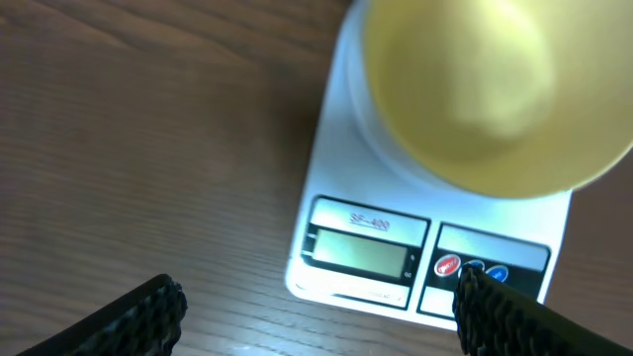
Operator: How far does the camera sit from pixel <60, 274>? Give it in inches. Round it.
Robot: 8 in
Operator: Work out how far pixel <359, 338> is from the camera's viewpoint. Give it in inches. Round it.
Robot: 8 in
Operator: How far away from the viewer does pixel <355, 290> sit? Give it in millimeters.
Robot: 185 mm
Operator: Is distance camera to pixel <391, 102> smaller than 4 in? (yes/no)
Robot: no
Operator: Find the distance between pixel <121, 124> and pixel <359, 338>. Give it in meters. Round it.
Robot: 0.20 m
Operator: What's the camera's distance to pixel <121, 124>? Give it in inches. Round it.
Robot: 8 in
